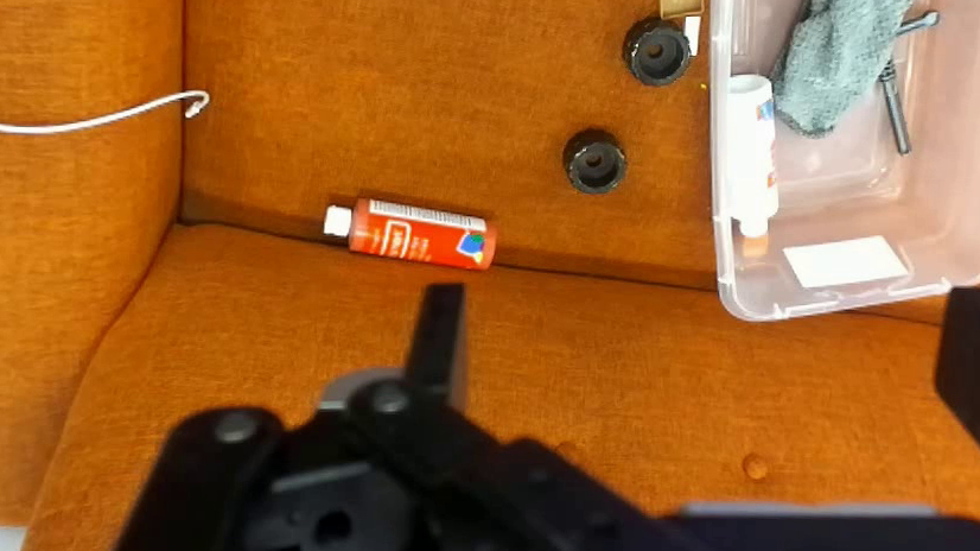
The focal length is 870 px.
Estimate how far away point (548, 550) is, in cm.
8.2
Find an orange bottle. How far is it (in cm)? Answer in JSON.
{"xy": [396, 232], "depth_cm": 87.5}
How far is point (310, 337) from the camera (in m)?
0.769
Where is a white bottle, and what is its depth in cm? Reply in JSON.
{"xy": [750, 89], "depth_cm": 79.4}
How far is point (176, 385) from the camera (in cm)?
71.2
